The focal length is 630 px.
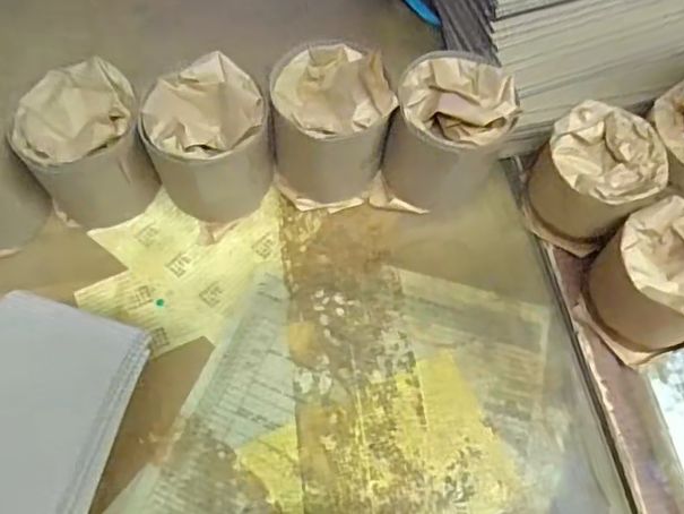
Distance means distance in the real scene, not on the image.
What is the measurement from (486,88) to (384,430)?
0.285m

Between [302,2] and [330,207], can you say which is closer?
[330,207]

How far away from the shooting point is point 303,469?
1.517 feet

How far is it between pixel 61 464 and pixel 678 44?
634 millimetres

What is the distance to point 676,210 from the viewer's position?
0.476 m

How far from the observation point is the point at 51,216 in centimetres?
53.5

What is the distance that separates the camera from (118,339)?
0.398 m

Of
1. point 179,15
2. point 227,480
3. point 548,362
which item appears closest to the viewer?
point 227,480

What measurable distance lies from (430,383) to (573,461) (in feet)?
0.396

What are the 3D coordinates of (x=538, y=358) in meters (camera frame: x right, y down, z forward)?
(0.160, 0.082, 0.510)

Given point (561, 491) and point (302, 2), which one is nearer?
point (561, 491)

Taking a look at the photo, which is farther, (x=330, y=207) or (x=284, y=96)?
(x=330, y=207)

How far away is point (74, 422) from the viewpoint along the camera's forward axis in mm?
380

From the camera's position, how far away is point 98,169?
480 mm

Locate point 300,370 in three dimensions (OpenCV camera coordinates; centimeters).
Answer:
(-3.3, 8.9, 49.1)

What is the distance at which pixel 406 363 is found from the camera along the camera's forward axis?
499 millimetres

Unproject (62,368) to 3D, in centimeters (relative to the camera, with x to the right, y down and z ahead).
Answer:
(-17.1, 6.8, 38.5)

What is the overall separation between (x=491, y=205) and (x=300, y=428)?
0.257 m

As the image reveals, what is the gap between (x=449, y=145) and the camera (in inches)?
19.06

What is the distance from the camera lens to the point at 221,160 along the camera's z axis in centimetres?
47.1

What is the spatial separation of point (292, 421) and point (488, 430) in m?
0.150

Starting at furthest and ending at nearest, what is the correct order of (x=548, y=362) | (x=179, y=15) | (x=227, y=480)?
(x=179, y=15), (x=548, y=362), (x=227, y=480)

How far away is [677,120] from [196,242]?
0.419 m
